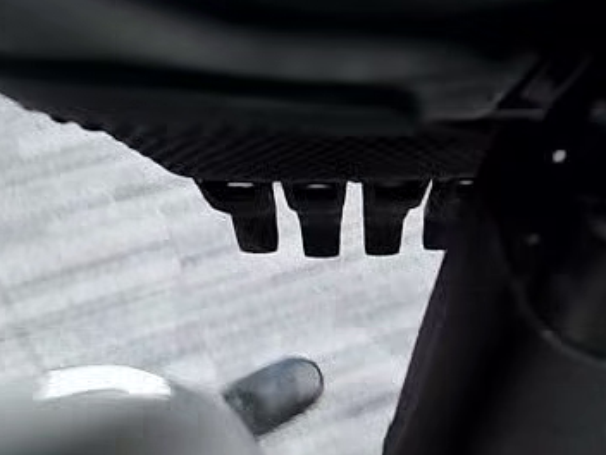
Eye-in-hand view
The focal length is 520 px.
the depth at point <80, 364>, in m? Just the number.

0.593

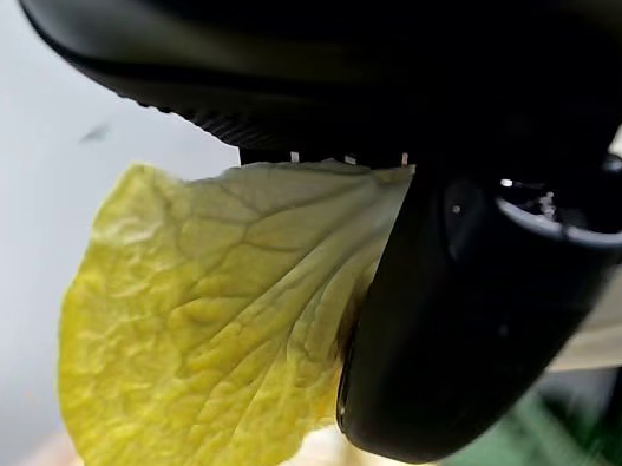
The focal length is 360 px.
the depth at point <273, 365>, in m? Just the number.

0.105

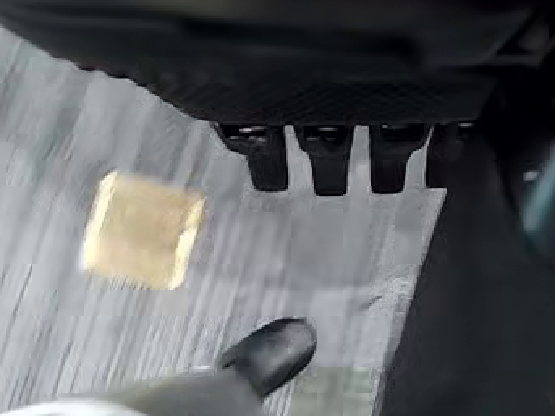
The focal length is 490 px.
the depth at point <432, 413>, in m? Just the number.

0.066

